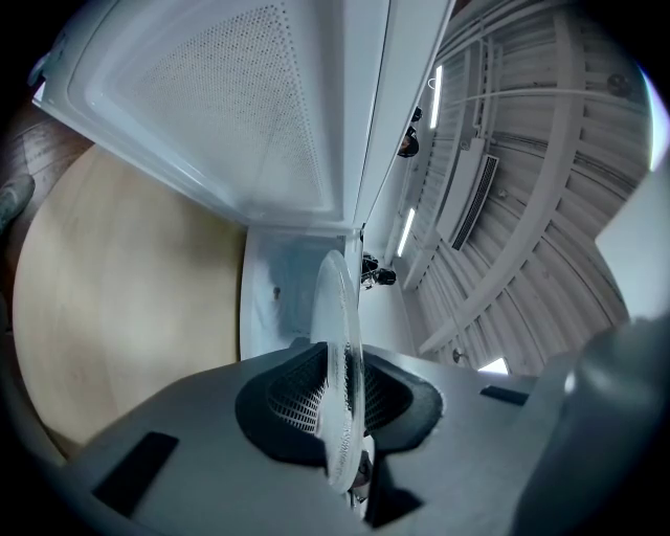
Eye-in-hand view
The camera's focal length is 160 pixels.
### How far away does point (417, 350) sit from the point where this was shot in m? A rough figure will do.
2.8m

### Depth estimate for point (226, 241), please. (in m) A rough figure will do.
0.3m

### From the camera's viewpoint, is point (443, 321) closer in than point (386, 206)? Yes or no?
Yes

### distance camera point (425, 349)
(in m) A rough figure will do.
2.6m

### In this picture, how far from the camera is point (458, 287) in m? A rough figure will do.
2.3m

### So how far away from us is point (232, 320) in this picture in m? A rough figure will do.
0.3m

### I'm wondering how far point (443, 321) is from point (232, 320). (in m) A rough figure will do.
3.3m

